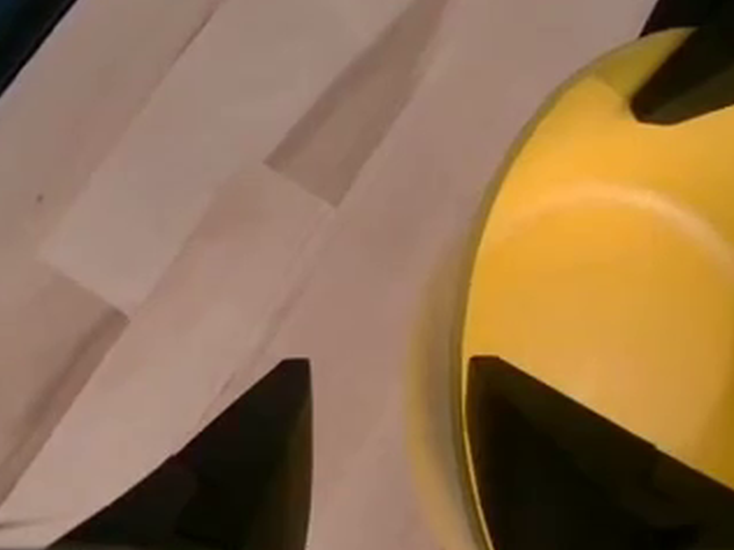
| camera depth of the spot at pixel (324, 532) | 233 millimetres |
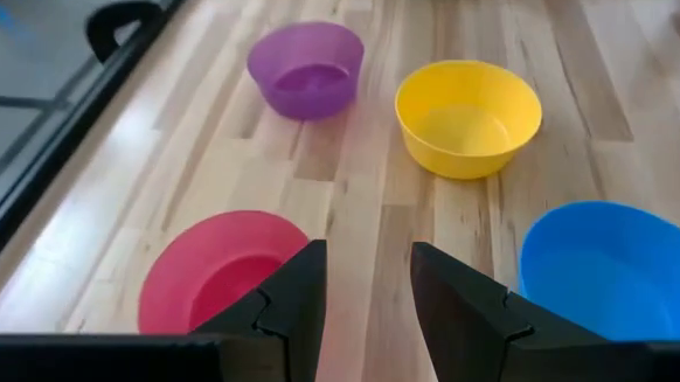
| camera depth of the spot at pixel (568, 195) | 315 millimetres |
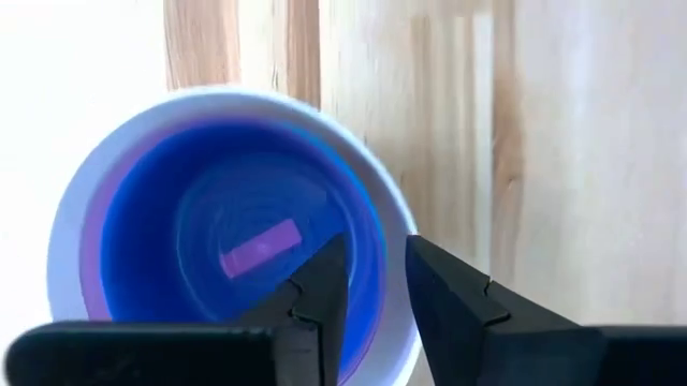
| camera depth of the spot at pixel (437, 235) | 184 millimetres |
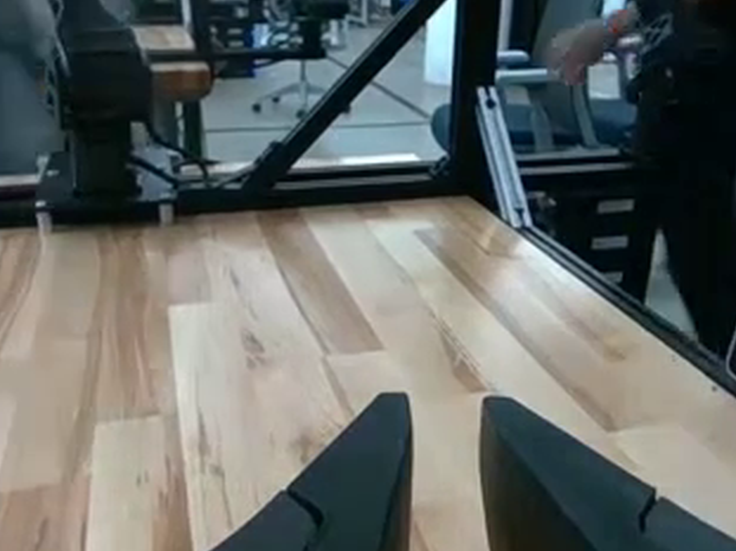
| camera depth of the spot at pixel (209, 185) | 753 millimetres |
